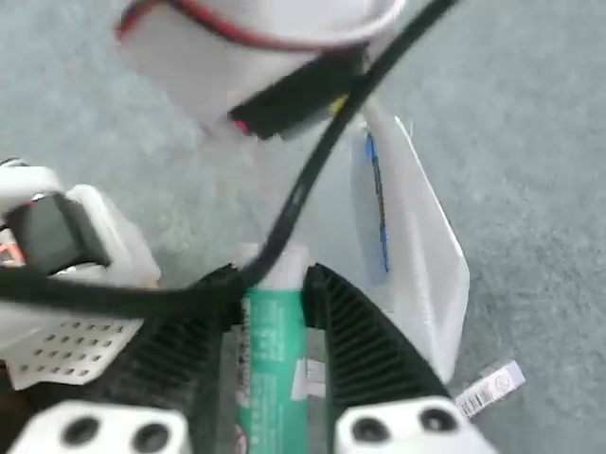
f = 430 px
**Question:** Need depth of the green marker at (x=270, y=359) from the camera.
**Answer:** 4.7 in

**Question:** Let me know the depth of the spot at (x=416, y=135).
**Answer:** 13.0 in

**Question:** Distance, the green marker at (x=270, y=359) to the spot at (x=460, y=35)?
**Answer:** 13.0 in

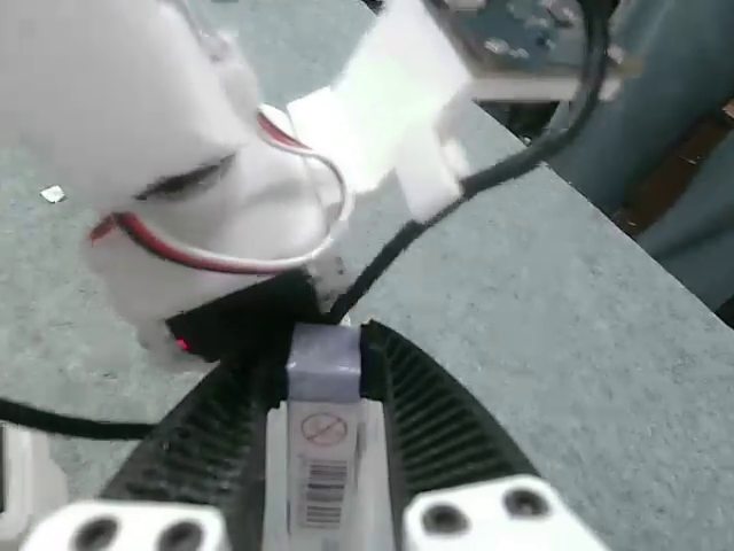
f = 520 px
**Question:** Need depth of the white barcoded stick at (x=321, y=459) from the camera.
**Answer:** 5.2 in

**Question:** Let me know the depth of the spot at (x=455, y=357).
**Answer:** 14.6 in

**Question:** Distance, the spot at (x=625, y=374) to the white barcoded stick at (x=321, y=459)?
**Answer:** 13.4 in

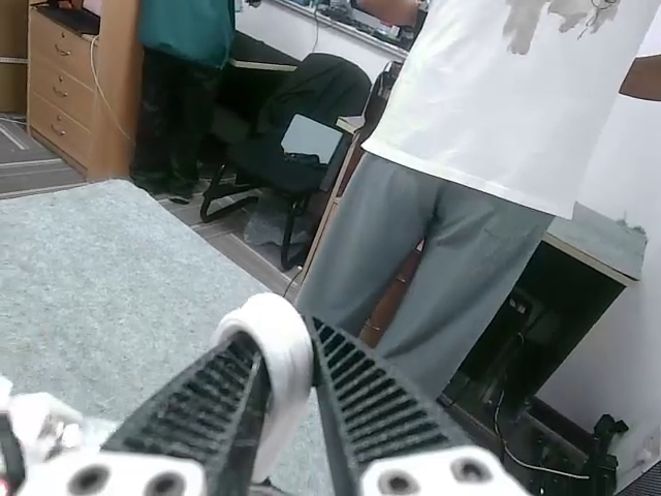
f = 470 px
**Question:** Need depth of the office chair at (x=300, y=115) from the camera.
**Answer:** 74.7 in

**Question:** Let me know the depth of the spot at (x=642, y=430).
**Answer:** 54.5 in

**Question:** Distance, the spot at (x=32, y=104) to the office chair at (x=300, y=115)?
**Answer:** 46.0 in

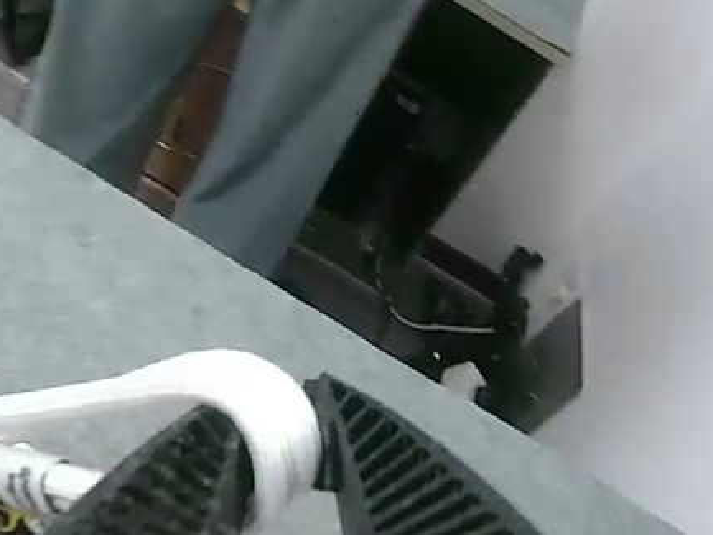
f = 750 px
**Question:** Need depth of the spot at (x=371, y=172) from the camera.
**Answer:** 66.5 in

**Question:** Let me know the depth of the spot at (x=214, y=168).
**Answer:** 40.2 in

**Question:** Distance, the spot at (x=371, y=172) to the spot at (x=214, y=168)?
**Answer:** 27.9 in

